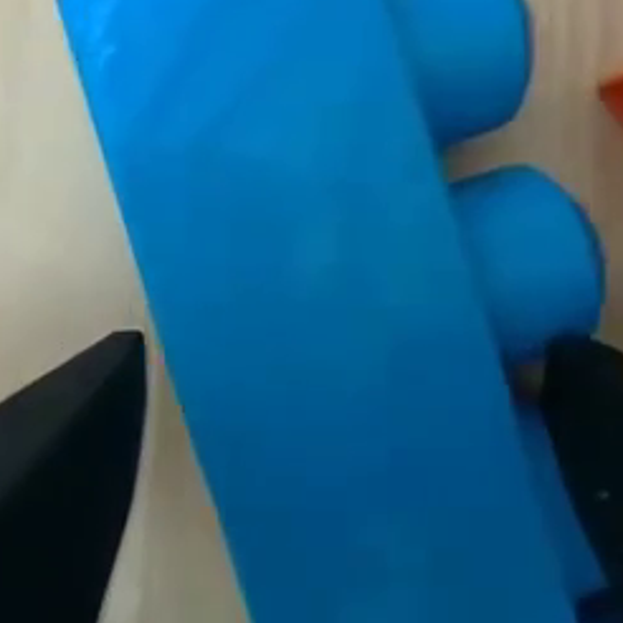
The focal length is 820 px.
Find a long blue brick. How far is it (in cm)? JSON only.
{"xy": [292, 284], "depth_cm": 8.5}
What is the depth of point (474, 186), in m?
0.097
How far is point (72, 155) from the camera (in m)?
0.117
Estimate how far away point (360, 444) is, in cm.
8.7
